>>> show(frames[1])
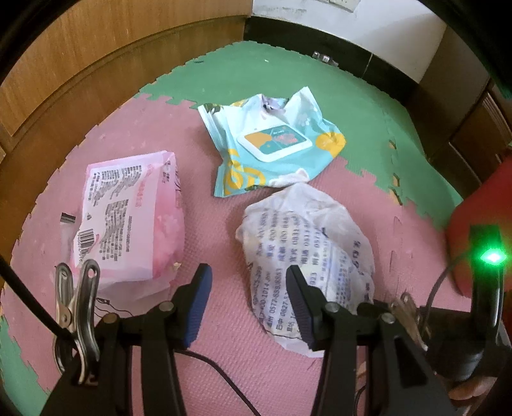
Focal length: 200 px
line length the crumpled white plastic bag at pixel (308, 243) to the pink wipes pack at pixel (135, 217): 14.2 centimetres
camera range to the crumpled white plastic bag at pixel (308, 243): 15.9 centimetres
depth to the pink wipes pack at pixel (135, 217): 13.6 centimetres
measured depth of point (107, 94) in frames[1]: 25.2 centimetres
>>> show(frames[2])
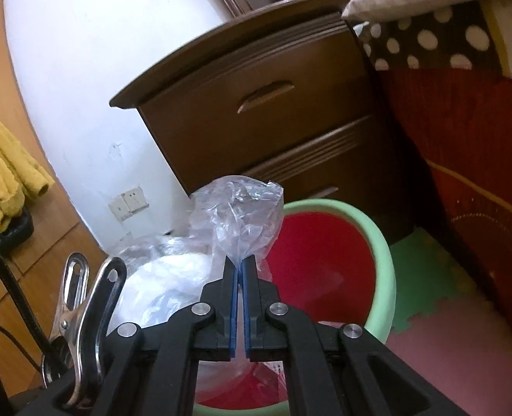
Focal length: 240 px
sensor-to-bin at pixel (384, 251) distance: 15.6 centimetres
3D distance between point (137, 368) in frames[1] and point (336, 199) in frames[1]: 30.7 centimetres
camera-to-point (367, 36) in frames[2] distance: 28.5 centimetres
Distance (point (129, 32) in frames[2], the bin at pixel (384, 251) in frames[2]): 91.4 centimetres
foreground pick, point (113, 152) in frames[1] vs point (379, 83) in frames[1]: Point (113, 152) in frames[1]
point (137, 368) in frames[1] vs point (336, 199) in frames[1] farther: Point (336, 199) in frames[1]
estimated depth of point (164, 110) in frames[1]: 28.7 centimetres
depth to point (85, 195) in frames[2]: 79.7 centimetres
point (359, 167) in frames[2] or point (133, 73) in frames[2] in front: Point (359, 167) in frames[2]
